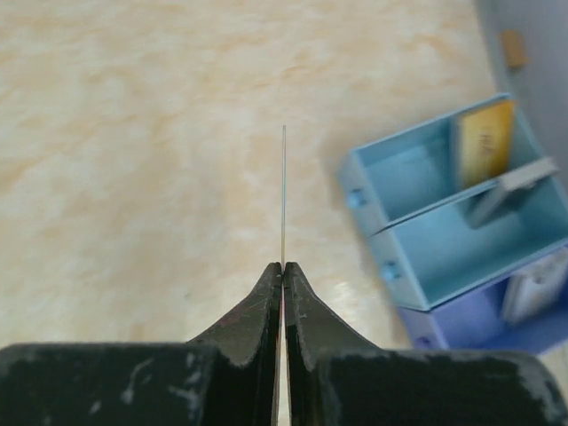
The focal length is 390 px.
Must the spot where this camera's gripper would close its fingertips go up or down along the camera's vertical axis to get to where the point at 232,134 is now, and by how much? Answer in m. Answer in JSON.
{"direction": "up", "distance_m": 0.105}

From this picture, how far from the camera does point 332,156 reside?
41.1cm

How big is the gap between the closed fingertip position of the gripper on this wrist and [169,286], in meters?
0.26

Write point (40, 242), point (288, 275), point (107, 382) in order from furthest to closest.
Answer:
point (40, 242) > point (288, 275) > point (107, 382)

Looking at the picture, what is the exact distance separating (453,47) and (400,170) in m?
0.17

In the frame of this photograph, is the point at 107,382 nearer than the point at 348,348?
Yes

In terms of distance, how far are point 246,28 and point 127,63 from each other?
13.5 centimetres

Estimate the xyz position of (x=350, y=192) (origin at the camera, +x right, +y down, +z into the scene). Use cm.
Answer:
(6.6, -2.1, 38.1)

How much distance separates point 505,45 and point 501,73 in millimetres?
42

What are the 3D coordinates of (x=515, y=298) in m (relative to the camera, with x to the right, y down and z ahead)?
(0.220, 0.081, 0.355)

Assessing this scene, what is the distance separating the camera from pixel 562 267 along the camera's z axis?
0.34 metres

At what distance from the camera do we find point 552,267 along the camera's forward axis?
33.5 cm

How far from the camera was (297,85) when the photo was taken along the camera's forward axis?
0.42 metres

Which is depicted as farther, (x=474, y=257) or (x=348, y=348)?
(x=474, y=257)

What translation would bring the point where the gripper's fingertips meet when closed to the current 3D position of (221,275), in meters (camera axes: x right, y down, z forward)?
(-0.062, 0.041, 0.236)

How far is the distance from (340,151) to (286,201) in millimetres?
81

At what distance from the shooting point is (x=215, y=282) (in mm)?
383

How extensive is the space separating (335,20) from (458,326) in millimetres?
360

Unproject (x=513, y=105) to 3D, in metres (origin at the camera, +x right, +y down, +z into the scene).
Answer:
(0.215, -0.101, 0.351)

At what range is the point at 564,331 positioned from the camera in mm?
332

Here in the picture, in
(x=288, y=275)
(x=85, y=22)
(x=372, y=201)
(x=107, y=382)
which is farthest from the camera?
(x=85, y=22)

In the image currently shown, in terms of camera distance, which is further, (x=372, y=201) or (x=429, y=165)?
(x=429, y=165)

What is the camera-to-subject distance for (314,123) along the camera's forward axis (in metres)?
0.42

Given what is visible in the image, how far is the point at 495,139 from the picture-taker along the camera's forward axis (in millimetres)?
365

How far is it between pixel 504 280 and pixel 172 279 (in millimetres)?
340

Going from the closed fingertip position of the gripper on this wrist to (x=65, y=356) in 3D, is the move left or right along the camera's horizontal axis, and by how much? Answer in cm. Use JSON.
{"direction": "left", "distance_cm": 1.9}

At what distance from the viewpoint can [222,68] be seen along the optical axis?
421mm
